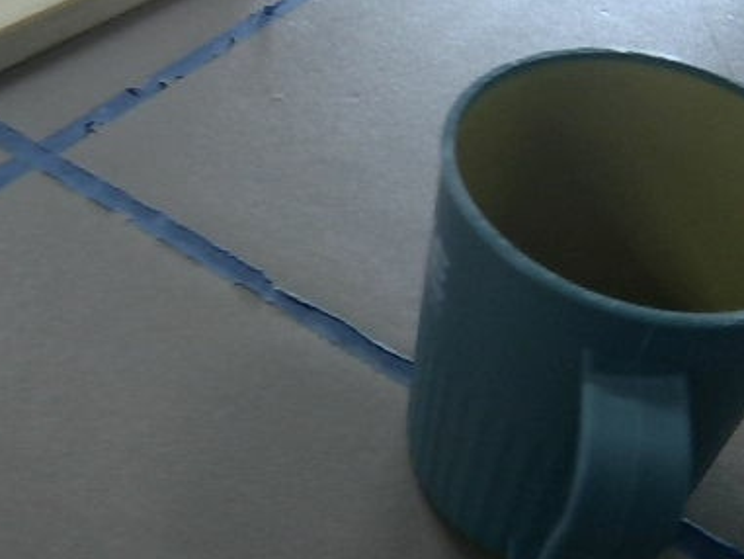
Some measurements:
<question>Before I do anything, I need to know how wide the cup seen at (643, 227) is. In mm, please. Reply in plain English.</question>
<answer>The physical width of the cup seen at (643, 227) comes out to 73 mm.</answer>
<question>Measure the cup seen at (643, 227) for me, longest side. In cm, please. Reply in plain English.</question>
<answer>The physical length of the cup seen at (643, 227) comes to roughly 12.1 cm.</answer>
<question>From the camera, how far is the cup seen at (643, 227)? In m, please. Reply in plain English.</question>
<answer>In camera coordinates, the cup seen at (643, 227) has a depth of 0.232 m.</answer>
